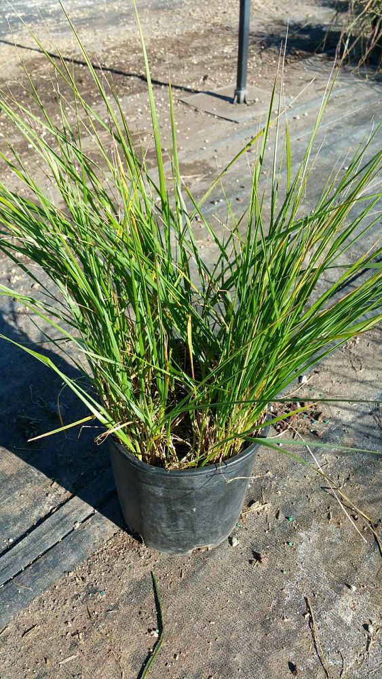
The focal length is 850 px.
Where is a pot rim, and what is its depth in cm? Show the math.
Position in the image: (186, 470)
Edge pixels: (109, 444), (254, 451)
Size in pixels = sqrt((254 - 109)^2 + (451 - 444)^2) = 145 px
True size: about 27.1 cm
Depth = focal length * true size / size in pixels = 850 * 27.1 / 145 = 158.9 cm
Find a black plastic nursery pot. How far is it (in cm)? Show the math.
Position in the image: (180, 499)
Edge pixels: (119, 499), (243, 499)
Size in pixels = 243 - 119 = 124 px
True size: about 24.4 cm
Depth = focal length * true size / size in pixels = 850 * 24.4 / 124 = 167.3 cm
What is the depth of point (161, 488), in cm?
162.4
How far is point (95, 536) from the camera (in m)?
1.852
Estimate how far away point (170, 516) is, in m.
1.692
